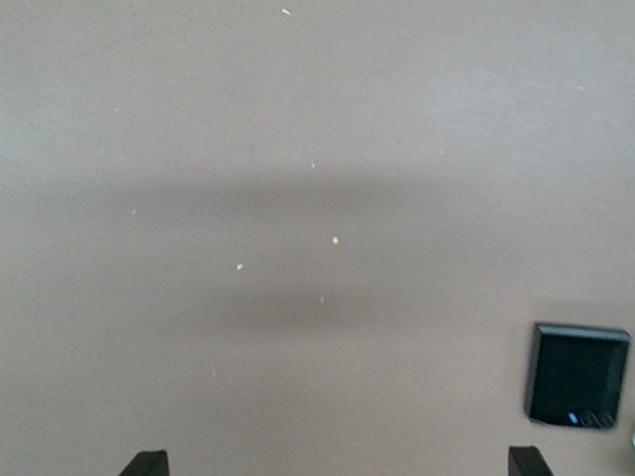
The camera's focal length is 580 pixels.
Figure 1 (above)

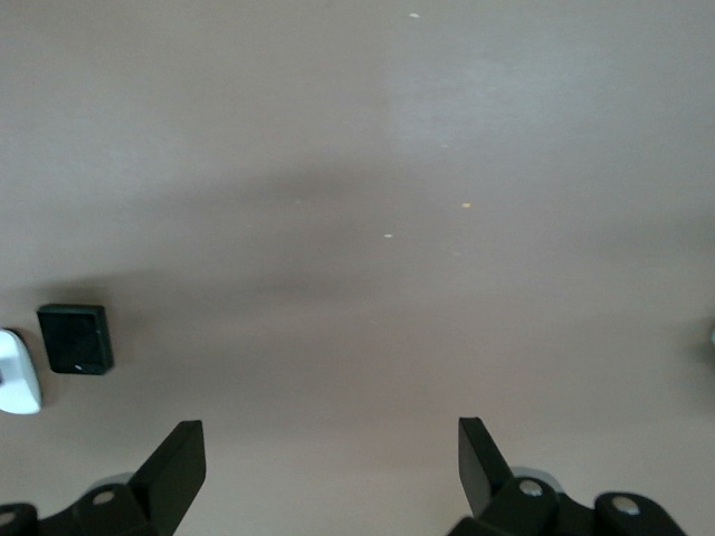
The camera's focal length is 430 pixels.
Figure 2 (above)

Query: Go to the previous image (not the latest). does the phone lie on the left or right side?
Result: right
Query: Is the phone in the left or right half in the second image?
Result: left
